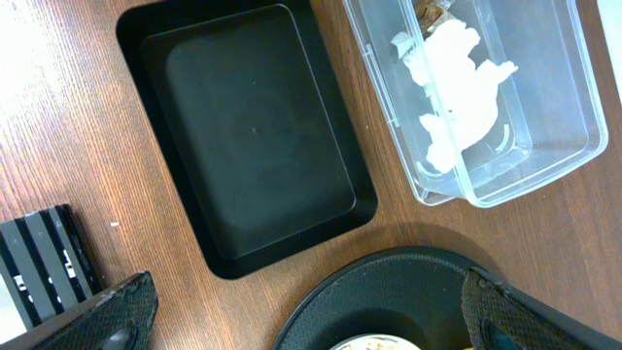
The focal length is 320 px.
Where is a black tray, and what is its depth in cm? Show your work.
Pixel: (227, 57)
Edges: (162, 152), (336, 83)
Apparent size = √((336 - 162)² + (152 - 83)²) = 187 px
Physical size ≈ 19.8 cm
Distance = focal length · physical size / apparent size = 320 · 19.8 / 187 = 33.9 cm
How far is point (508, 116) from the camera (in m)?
0.426
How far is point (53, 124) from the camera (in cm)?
30.1
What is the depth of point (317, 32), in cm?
34.2
